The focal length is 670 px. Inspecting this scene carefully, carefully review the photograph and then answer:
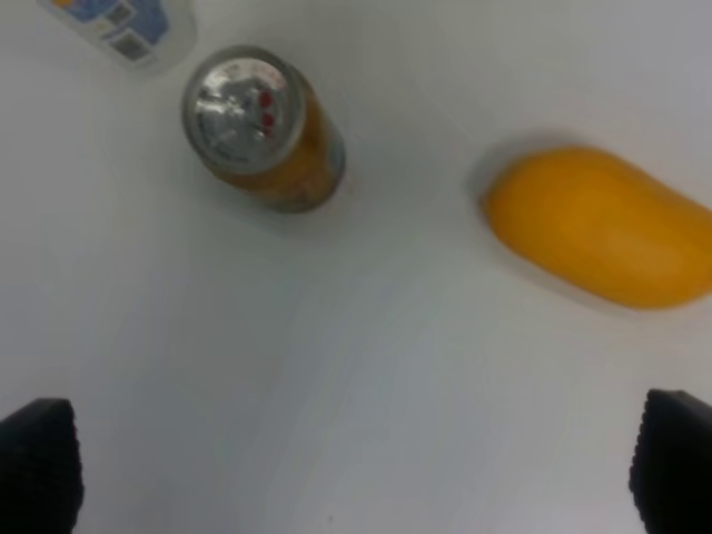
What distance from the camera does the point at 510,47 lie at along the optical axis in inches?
15.19

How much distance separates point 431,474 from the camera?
0.372 metres

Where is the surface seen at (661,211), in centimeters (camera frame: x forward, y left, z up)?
(32.0, -14.5, 2.8)

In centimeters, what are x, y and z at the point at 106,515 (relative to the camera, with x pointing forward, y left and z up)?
(39.8, 14.5, -14.3)

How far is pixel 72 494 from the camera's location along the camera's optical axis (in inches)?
4.36

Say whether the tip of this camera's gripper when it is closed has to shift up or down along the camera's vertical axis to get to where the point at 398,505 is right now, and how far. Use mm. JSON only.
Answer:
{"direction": "down", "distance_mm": 99}

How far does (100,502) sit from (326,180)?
23.2 centimetres

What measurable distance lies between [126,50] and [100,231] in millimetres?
111

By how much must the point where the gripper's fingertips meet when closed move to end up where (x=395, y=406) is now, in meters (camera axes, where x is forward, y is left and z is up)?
(0.259, -0.019, -0.046)

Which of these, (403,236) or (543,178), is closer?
(543,178)

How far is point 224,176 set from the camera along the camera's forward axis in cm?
31.6

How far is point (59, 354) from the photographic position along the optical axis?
0.413 m

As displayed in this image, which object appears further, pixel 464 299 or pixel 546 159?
pixel 464 299

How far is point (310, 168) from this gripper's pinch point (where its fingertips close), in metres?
0.229

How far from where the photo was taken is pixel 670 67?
0.371 meters

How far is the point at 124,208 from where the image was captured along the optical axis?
1.366 ft

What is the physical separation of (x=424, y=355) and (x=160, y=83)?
23.2cm

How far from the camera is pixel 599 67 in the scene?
14.85 inches

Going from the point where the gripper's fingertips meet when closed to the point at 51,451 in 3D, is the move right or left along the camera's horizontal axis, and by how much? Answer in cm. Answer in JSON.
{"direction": "left", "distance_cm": 5.0}

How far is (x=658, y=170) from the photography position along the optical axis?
0.368 metres

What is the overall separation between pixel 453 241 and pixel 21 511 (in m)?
0.310

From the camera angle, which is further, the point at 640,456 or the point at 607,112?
the point at 607,112

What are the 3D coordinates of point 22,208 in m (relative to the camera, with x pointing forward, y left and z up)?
(0.427, 0.209, 0.040)

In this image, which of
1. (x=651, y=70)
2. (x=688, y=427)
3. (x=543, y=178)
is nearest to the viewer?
(x=688, y=427)

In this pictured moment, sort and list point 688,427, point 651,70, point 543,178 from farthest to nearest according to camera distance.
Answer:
point 651,70 → point 543,178 → point 688,427

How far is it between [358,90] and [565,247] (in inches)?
6.22

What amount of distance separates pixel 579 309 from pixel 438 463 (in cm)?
11.4
